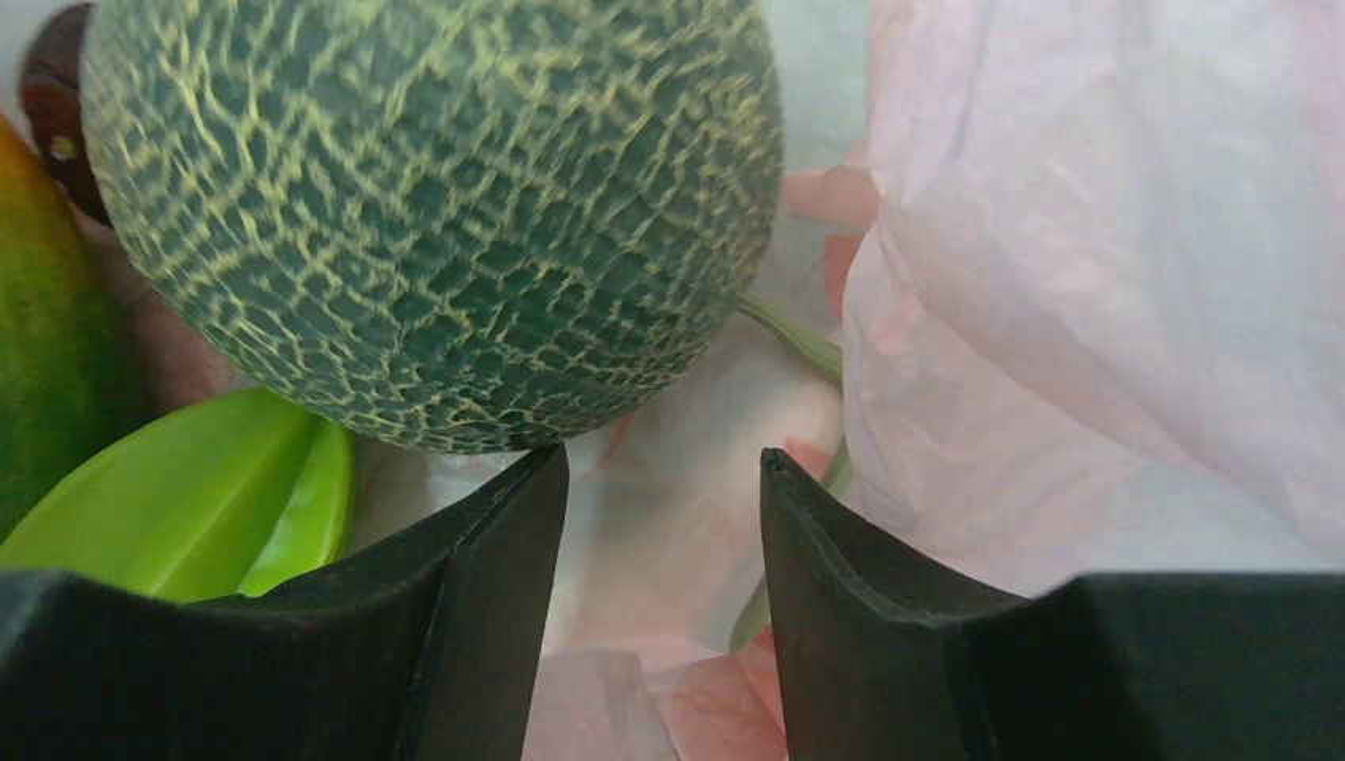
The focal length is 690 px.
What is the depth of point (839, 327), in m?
0.212
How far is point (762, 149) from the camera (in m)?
0.113
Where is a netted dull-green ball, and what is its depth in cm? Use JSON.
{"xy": [429, 208], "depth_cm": 8.4}
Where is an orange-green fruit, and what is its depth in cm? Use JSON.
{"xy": [38, 351], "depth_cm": 14.6}
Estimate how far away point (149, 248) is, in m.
0.095
